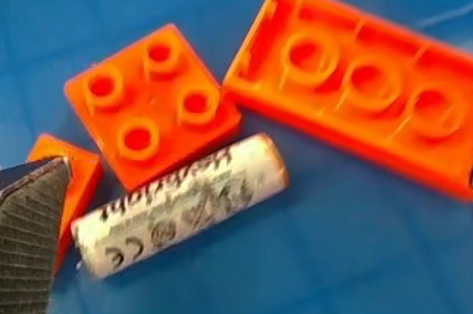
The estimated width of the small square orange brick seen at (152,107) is 1.2 inches.
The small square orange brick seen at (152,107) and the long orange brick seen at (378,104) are 2.1 inches apart.
